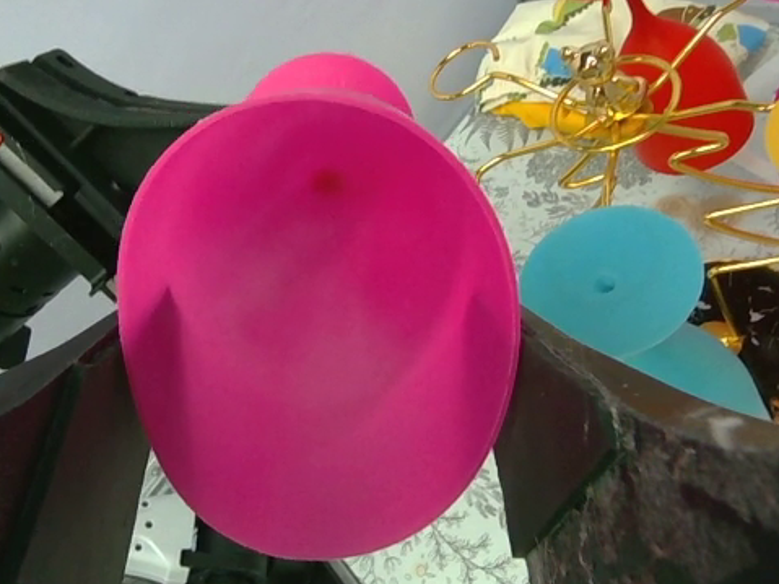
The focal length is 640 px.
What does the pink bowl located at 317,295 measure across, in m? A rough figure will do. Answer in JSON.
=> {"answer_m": 0.07}
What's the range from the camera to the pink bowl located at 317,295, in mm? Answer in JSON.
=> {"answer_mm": 148}
